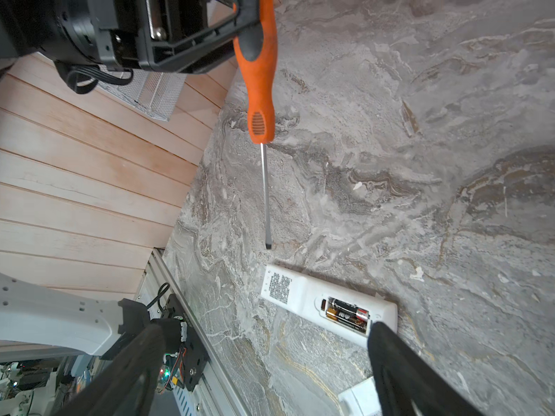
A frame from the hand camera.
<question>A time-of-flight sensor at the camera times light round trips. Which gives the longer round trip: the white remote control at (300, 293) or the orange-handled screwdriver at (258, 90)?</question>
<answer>The white remote control</answer>
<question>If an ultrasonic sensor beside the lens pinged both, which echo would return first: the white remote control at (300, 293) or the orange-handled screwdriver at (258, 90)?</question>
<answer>The orange-handled screwdriver</answer>
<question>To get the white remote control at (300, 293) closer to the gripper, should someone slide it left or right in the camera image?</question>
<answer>Left</answer>
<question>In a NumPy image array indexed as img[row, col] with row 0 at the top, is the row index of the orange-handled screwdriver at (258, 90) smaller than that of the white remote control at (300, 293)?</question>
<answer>Yes</answer>
